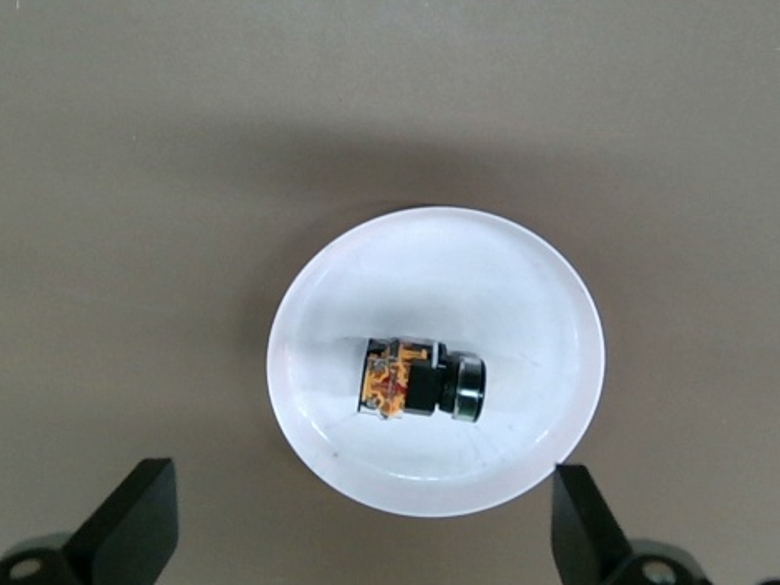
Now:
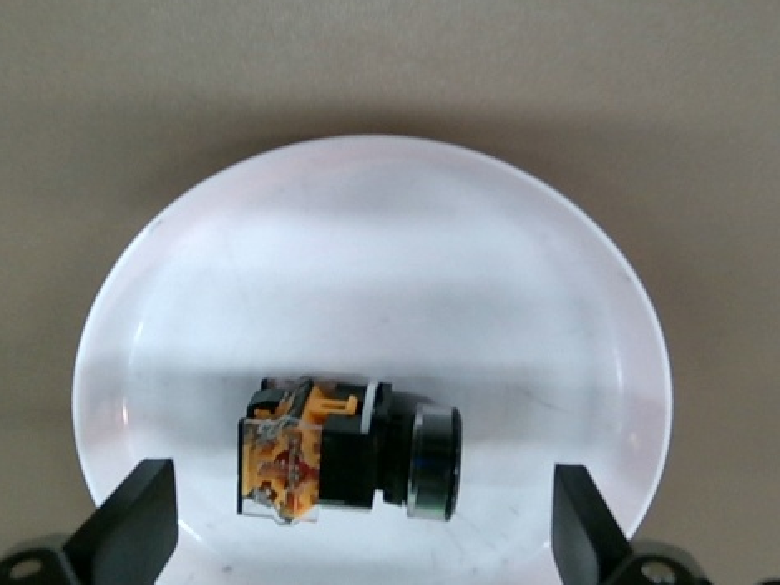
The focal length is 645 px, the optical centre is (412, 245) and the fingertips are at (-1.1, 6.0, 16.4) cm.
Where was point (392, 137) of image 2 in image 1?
[459, 208]
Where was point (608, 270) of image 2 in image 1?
[573, 285]
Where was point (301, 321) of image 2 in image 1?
[395, 304]
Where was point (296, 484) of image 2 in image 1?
[391, 396]
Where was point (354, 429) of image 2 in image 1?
[428, 366]
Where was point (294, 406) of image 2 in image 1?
[392, 352]
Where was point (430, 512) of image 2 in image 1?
[466, 417]
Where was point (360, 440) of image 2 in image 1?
[430, 372]
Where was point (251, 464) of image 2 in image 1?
[368, 383]
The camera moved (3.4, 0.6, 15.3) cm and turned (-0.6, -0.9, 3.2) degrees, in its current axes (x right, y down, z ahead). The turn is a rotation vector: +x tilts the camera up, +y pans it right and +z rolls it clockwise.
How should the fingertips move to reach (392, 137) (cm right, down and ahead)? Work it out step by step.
Same point in image 1: (459, 208)
Lens distortion: small
With the camera's turn undone = (459, 208) rotated by (0.6, 0.9, -3.2) degrees = (467, 198)
Disparity in x = 467 − 392 = 75 px
Pixels from centre = 467 − 412 = 55 px
Depth = (focal length × move right − pixels from centre × move ahead) / disparity = (645 × 3.4 − 55 × 15.3) / 75 = (2193 − 841.5) / 75 = 1351.5 / 75 = 18.0 cm
Right of the camera = (x − centre x) × depth / focal length = (392 − 412) × 18.0 / 645 = -0.6 cm
Down from the camera = (y − centre y) × depth / focal length = (137 − 245) × 18.0 / 645 = -3.0 cm
Offset = (right, down, depth) − fingertips = (-0.6, -3.0, 18.0) − (-1.1, 6.0, 16.4) = (0.5, -9.0, 1.6) cm
Is that point where the fingertips would close? no
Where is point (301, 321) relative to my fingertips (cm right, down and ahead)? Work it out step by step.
Same point in image 1: (395, 304)
Lens distortion: small
With the camera's turn undone = (395, 304) rotated by (0.6, 0.9, -3.2) degrees = (408, 298)
Disparity in x = 408 − 301 = 107 px
Pixels from centre = 408 − 412 = -4 px
Depth = (focal length × move right − pixels from centre × move ahead) / disparity = (645 × 3.4 − (-4) × 15.3) / 107 = (2193 − (-61.2)) / 107 = 2254.2 / 107 = 21.1 cm
Right of the camera = (x − centre x) × depth / focal length = (301 − 412) × 21.1 / 645 = -3.6 cm
Down from the camera = (y − centre y) × depth / focal length = (321 − 245) × 21.1 / 645 = 2.5 cm
Offset = (right, down, depth) − fingertips = (-3.6, 2.5, 21.1) − (-1.1, 6.0, 16.4) = (-2.5, -3.5, 4.7) cm
Is that point where the fingertips would close? no
